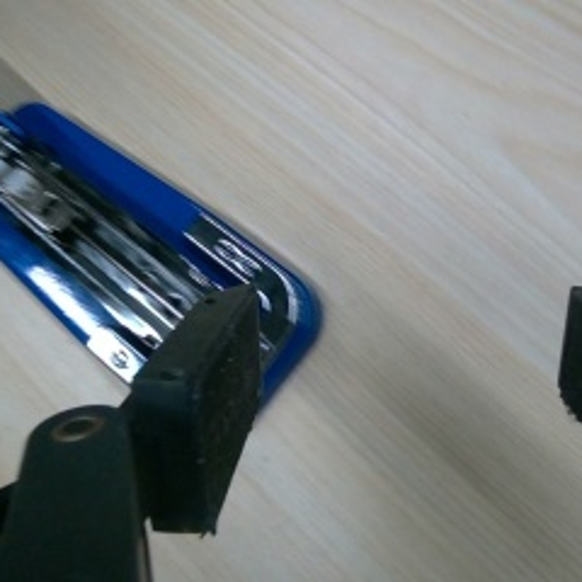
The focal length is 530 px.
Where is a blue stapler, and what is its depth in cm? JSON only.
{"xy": [115, 248], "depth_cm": 16.3}
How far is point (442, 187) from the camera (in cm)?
17.5
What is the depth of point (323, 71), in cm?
18.9
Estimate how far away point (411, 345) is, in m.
0.163
